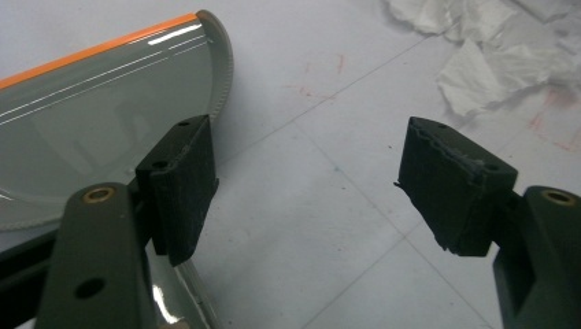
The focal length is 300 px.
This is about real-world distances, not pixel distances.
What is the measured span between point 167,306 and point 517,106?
0.23 meters

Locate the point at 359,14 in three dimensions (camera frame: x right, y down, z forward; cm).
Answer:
(5.5, -12.1, 23.8)

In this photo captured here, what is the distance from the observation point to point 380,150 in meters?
0.18

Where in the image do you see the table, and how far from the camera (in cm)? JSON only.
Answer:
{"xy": [354, 154], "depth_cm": 17.5}

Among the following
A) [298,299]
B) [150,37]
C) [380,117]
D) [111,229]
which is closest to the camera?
[111,229]

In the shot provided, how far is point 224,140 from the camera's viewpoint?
7.09 inches

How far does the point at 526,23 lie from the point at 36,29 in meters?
0.38

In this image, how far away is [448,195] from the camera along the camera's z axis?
0.279 feet

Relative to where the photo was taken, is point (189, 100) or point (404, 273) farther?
point (189, 100)

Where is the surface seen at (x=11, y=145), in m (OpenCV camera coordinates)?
(-0.168, -0.011, 0.177)

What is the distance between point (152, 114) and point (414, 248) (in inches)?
6.76

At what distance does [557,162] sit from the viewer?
6.70 inches

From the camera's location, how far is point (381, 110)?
0.626 ft

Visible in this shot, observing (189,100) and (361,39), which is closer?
(189,100)

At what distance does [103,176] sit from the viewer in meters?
0.17

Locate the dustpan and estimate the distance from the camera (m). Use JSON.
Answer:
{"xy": [102, 117], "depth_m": 0.188}

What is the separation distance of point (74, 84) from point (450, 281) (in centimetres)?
25.5

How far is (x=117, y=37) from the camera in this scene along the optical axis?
0.22 metres

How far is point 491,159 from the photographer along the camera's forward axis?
79 millimetres
